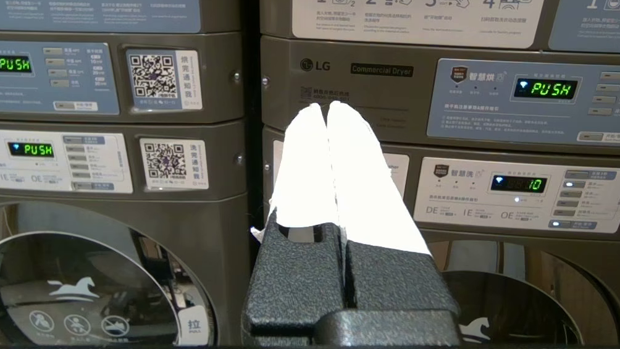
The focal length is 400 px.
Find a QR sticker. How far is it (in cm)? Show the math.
Location: (174, 157)
Endpoints: (144, 163), (205, 163)
Span in the image = 205 - 144 = 61 px
Real span ≈ 9.6 cm
Depth = focal length * real span / span in the image = 400 * 9.6 / 61 = 63.0 cm
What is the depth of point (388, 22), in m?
0.479
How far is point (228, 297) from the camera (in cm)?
73.3
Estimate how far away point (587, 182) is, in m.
0.528
